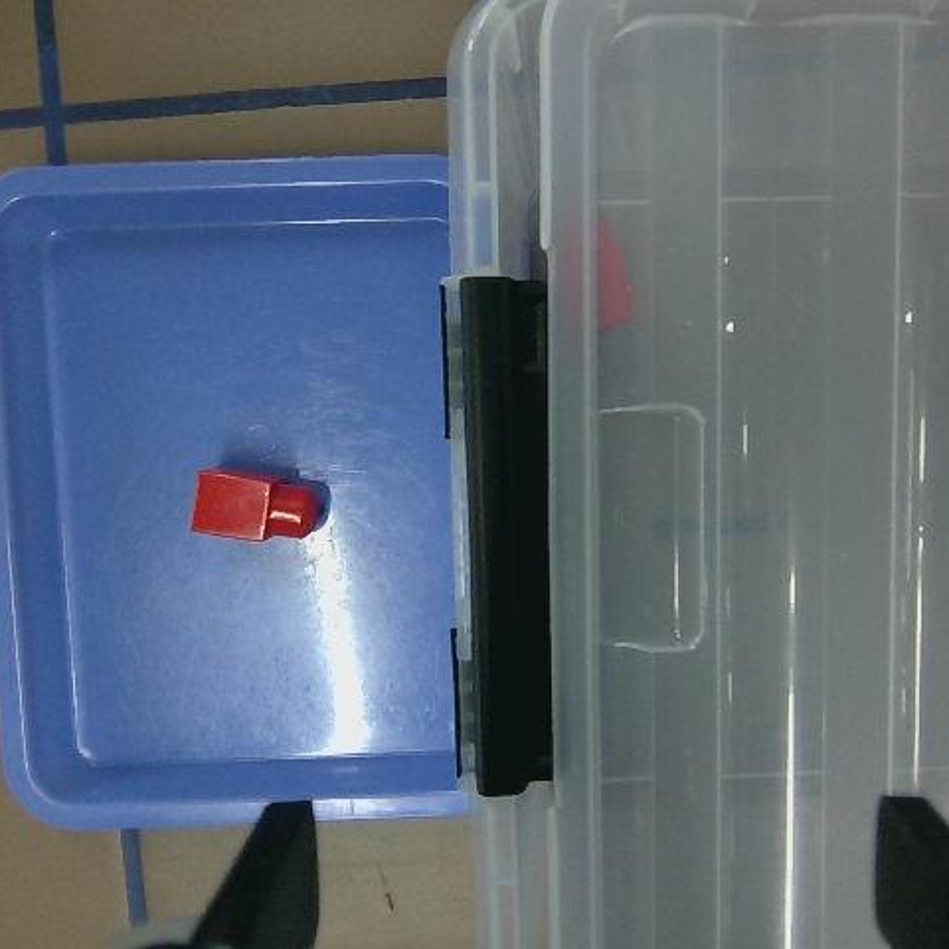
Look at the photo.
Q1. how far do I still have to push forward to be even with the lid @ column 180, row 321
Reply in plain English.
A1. That'd be 32.9cm.

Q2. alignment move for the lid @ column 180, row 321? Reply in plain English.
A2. Roughly 19.5cm left and 10.5cm up.

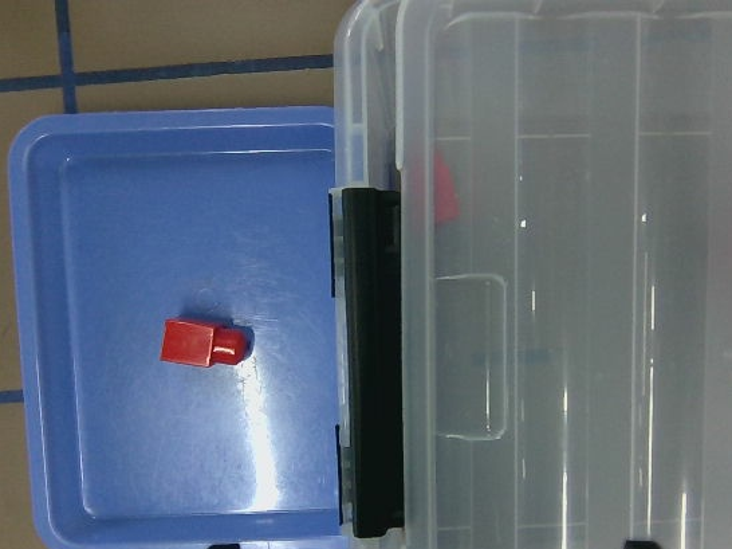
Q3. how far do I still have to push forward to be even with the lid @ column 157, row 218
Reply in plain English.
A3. That'd be 33.2cm.

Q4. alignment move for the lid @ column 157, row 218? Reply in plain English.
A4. Roughly 19.1cm left and 10.6cm up.

